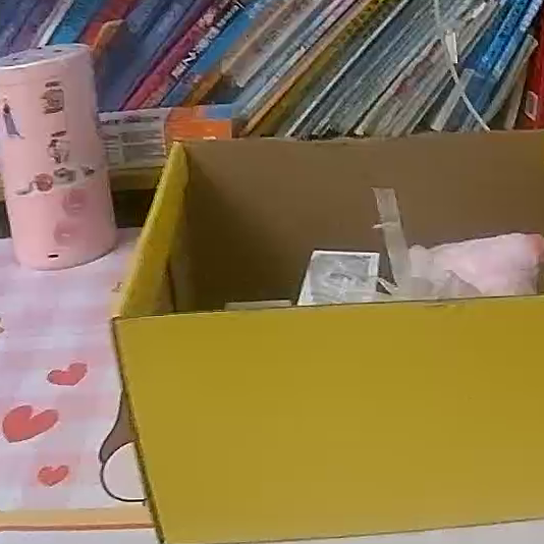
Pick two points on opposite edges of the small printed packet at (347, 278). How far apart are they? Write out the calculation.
Real span ≈ 4.2 cm
Edge pixels: (304, 278), (380, 278)
Span in pixels = 380 - 304 = 76 px
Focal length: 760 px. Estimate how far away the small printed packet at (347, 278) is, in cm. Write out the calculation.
Depth = focal length × real span / span in pixels = 760 × 4.2 / 76 = 42.0 cm
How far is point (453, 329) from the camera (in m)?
0.28
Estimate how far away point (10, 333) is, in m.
0.48
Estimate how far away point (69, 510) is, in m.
0.35
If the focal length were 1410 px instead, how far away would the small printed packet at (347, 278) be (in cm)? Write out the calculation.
Depth = focal length × real span / span in pixels = 1410 × 4.2 / 76 = 77.9 cm
